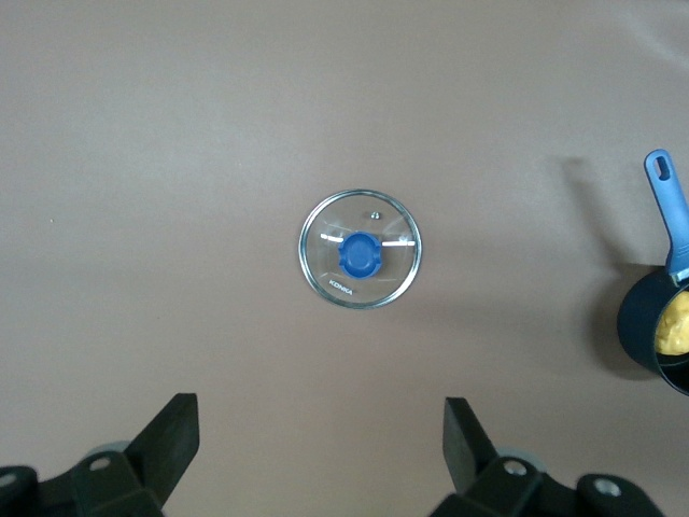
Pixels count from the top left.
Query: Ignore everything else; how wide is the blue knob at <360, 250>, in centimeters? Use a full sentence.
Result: Measured across, the blue knob at <360, 250> comes to 5.2cm.
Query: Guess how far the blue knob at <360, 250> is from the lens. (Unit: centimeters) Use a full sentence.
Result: The camera is separated from the blue knob at <360, 250> by 54.1cm.
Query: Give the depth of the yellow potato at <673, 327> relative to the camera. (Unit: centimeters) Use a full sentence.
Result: The yellow potato at <673, 327> has a depth from the camera of 55.1cm.
